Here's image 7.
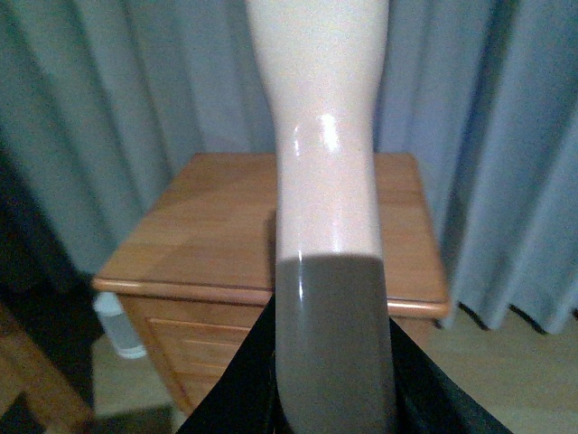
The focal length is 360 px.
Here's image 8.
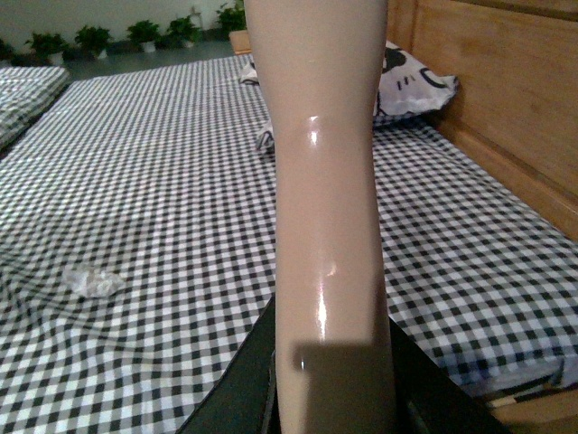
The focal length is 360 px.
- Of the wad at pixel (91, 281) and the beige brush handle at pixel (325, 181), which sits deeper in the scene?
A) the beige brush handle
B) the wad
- B
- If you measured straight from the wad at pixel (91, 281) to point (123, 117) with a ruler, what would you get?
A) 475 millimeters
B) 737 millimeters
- B
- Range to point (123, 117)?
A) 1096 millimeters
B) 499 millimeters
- A
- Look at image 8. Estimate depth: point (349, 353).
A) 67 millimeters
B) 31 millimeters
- A
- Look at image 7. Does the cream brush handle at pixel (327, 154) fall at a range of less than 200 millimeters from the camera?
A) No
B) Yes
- B
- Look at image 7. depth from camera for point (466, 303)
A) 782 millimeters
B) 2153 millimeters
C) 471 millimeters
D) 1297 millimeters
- A
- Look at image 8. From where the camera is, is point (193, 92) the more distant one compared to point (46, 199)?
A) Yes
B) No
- A
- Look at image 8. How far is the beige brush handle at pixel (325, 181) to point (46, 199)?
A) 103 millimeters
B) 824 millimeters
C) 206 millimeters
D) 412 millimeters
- B
